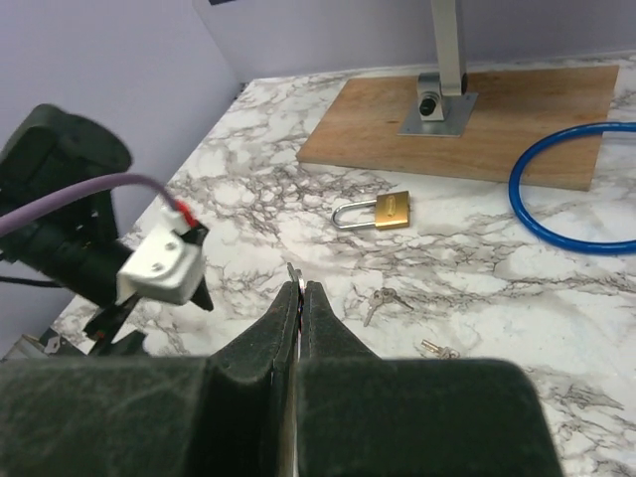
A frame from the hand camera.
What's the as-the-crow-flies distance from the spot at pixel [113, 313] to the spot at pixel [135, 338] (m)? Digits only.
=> 0.043
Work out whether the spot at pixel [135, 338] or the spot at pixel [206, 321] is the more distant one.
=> spot at pixel [206, 321]
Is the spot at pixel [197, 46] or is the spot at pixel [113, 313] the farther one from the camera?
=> spot at pixel [197, 46]
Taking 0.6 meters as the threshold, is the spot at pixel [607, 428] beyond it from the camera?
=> no
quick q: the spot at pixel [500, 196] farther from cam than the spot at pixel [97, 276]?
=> yes
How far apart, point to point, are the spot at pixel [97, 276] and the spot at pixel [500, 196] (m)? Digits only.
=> 0.456
